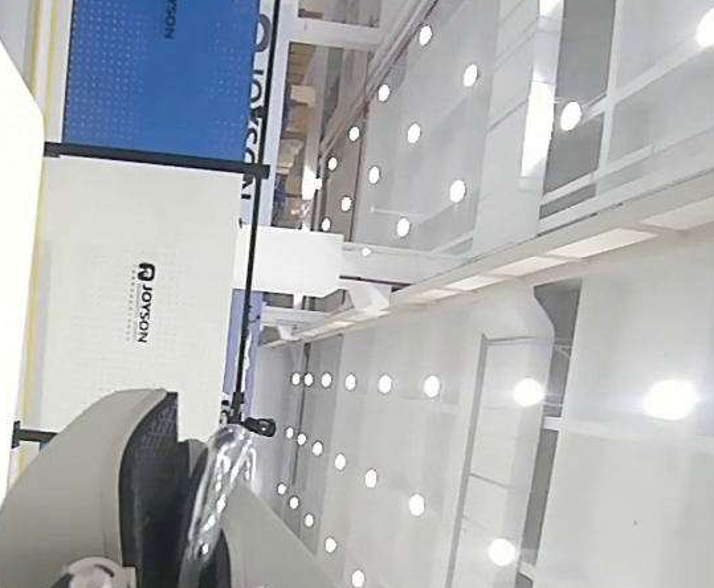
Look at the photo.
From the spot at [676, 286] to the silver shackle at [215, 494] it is 561 centimetres.
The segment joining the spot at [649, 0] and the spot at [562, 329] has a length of 241 centimetres.
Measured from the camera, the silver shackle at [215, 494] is 11 centimetres away.
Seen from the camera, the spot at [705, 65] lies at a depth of 517 centimetres.
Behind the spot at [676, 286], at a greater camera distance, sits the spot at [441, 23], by 213 centimetres.
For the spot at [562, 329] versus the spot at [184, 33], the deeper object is the spot at [562, 329].
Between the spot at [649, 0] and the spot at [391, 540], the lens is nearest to the spot at [649, 0].
